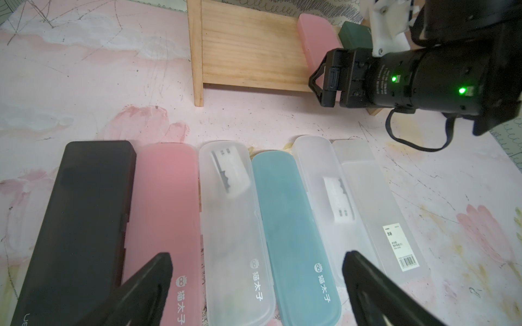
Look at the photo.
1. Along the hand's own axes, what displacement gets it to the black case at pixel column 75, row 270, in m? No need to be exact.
Left by 0.17 m, down by 0.08 m, forward by 0.05 m
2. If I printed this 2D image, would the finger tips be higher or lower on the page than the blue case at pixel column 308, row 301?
Higher
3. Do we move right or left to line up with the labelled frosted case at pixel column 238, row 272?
Left
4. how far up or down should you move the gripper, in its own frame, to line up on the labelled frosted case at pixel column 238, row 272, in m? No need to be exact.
Down by 0.11 m
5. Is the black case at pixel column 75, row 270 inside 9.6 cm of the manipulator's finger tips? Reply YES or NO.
NO
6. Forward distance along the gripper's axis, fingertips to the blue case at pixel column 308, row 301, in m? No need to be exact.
0.06 m
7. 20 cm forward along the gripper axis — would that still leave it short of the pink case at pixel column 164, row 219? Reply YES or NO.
NO
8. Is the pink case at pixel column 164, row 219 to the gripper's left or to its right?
Left
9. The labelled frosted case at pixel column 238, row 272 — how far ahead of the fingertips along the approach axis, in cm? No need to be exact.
7 cm
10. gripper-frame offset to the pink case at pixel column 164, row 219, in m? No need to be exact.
Left by 0.11 m, down by 0.07 m, forward by 0.10 m
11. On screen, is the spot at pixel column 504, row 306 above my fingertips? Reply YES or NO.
NO
